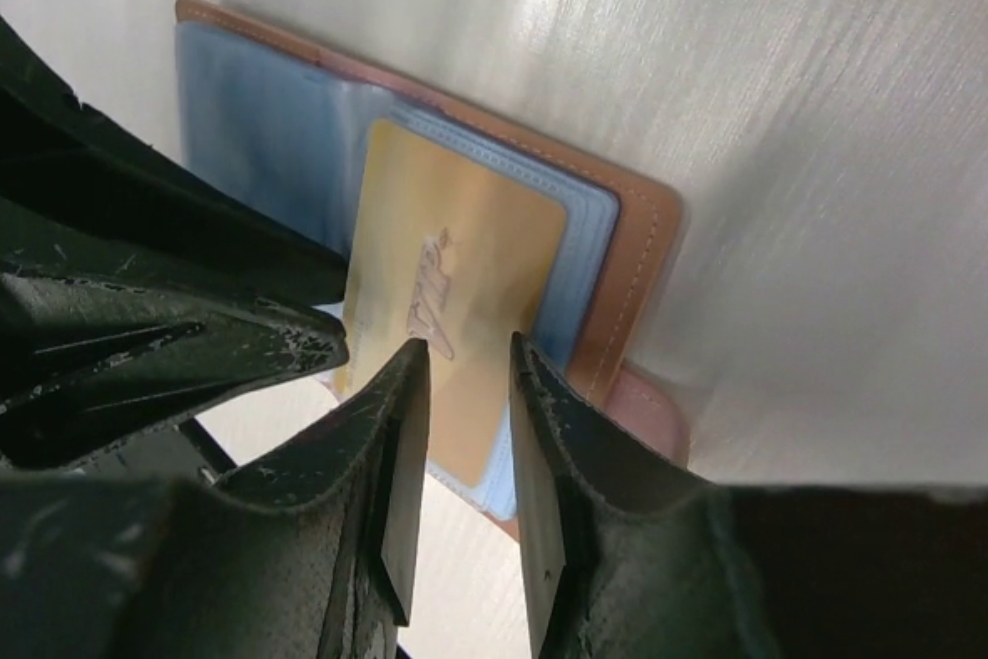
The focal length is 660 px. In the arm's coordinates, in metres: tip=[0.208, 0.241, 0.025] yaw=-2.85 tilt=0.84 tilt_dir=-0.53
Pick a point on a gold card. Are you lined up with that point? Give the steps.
Gold card: at (455, 241)
Spot straight below the gripper: (496, 338)
Error right in the picture ~ -0.011 m
Error up in the picture ~ 0.022 m
Picture right, in the arm's axes = (cos(yaw), sin(yaw)) = (cos(-2.85), sin(-2.85)) = (-0.958, -0.287)
Picture up, in the arm's axes = (-sin(yaw), cos(yaw)) = (0.287, -0.958)
Move = error right * picture right + error up * picture up = -0.011 * (-0.958, -0.287) + 0.022 * (0.287, -0.958) = (0.017, -0.018) m
Goal = tip + move = (0.208, 0.241) + (0.017, -0.018) = (0.225, 0.223) m
Length of the move = sqrt(0.017**2 + (-0.018)**2) = 0.025 m
Lined up (within 0.02 m)? 0.025 >= 0.02, so no
